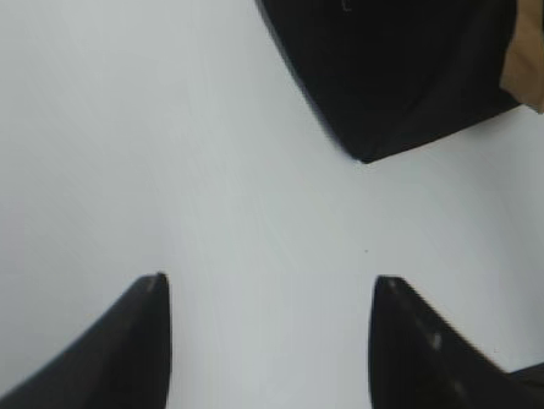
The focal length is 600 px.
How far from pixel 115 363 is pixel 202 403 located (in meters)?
0.235

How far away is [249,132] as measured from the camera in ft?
1.156

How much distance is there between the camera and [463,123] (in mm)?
333

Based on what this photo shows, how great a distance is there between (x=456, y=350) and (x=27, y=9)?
0.350 metres

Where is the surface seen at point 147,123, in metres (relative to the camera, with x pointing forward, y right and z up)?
(0.347, -0.073, 0.047)

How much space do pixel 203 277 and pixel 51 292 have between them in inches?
3.06

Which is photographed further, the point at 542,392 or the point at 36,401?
the point at 542,392

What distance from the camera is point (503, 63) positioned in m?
0.272

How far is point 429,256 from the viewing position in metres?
0.342

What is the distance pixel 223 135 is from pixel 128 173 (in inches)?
2.30

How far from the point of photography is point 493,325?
33.5cm

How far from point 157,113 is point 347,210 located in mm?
125

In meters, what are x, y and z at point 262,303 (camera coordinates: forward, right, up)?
(0.324, -0.005, -0.052)

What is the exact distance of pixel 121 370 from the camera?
0.086m

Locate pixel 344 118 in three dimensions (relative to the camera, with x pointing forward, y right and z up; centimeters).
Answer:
(33.2, 4.0, 4.8)

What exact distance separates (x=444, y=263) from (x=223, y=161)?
13.7 centimetres

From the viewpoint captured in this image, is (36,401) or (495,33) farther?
(495,33)

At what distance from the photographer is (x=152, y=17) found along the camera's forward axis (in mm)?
368

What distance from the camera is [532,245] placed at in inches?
13.79

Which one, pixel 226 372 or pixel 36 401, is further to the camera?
pixel 226 372

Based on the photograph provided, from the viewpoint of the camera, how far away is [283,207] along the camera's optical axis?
0.341 metres

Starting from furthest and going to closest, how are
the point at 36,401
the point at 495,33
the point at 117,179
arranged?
the point at 117,179 → the point at 495,33 → the point at 36,401

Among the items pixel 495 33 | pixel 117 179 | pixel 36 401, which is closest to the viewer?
pixel 36 401
